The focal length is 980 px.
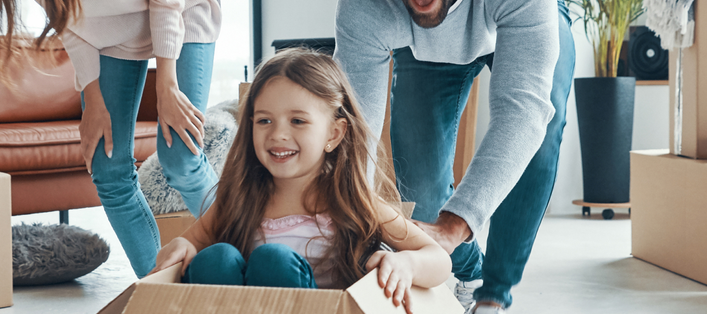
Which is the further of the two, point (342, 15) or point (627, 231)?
point (627, 231)

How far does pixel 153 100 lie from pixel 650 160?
1621 millimetres

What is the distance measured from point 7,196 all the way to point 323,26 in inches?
141

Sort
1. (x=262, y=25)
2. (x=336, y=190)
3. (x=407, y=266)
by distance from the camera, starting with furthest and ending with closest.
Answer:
(x=262, y=25) > (x=336, y=190) > (x=407, y=266)

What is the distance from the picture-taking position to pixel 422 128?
1863mm

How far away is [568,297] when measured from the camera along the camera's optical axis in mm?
2529

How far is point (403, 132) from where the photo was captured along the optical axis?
189 cm

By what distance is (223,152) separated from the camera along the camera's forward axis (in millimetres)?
3083

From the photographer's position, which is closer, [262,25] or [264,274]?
[264,274]

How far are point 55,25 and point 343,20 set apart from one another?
556 mm

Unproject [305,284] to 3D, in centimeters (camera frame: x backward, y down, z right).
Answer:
(-122, 16, -6)

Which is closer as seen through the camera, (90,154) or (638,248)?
(90,154)

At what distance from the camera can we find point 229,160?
1.41 meters

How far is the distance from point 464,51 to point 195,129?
0.53 metres

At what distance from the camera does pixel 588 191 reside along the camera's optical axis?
13.6ft

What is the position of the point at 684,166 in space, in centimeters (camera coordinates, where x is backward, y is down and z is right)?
(-286, 3, 92)

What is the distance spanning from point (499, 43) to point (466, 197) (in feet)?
0.95

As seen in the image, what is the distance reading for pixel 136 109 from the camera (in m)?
1.94

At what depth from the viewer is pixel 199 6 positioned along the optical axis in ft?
6.49

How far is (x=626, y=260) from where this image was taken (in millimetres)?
3085

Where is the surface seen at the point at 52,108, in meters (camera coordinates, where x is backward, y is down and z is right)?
(-3.30, -0.17, -1.04)

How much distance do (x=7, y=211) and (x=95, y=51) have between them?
2.09 feet

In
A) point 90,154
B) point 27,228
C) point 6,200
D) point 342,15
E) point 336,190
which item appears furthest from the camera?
point 27,228
